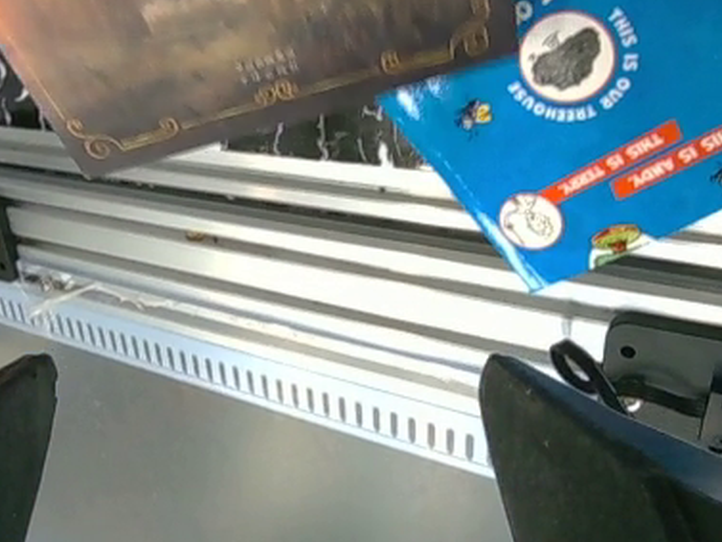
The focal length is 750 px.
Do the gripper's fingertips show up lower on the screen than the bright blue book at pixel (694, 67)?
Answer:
yes
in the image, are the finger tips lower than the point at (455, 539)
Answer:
no
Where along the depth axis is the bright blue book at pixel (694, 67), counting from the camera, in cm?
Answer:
21.7
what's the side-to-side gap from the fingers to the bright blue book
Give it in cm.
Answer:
right 12.5
